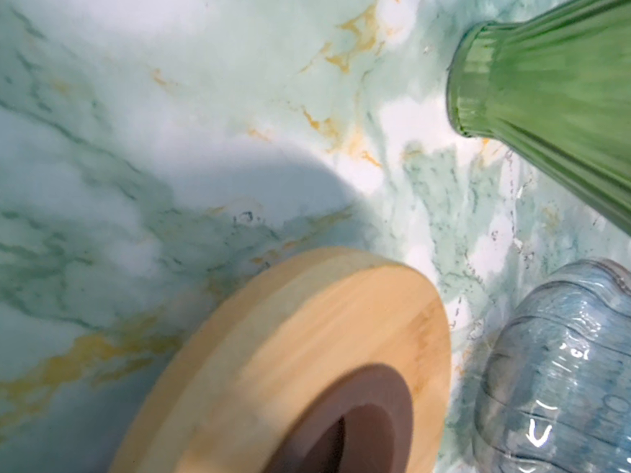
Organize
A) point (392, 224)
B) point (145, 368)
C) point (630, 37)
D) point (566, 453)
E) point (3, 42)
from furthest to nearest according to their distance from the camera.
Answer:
1. point (566, 453)
2. point (392, 224)
3. point (630, 37)
4. point (145, 368)
5. point (3, 42)

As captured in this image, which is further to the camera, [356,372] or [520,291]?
[520,291]

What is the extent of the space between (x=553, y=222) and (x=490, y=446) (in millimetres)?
92

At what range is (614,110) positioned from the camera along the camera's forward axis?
117 millimetres

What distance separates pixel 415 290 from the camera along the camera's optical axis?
0.11 meters

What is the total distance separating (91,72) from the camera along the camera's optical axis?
0.07 m

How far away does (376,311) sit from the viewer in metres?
0.10

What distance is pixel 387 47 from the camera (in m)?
0.12

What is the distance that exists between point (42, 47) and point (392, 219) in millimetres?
105

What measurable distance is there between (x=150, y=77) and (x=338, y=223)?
64 millimetres

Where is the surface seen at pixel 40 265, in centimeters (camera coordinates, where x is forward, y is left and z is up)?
(7.1, 4.5, -0.4)

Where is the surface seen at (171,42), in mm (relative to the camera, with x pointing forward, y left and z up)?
(80, 25, 31)

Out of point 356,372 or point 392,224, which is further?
point 392,224

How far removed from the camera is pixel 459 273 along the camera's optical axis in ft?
0.61

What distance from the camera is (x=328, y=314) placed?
0.09 m

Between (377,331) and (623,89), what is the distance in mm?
67

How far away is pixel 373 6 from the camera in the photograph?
117mm
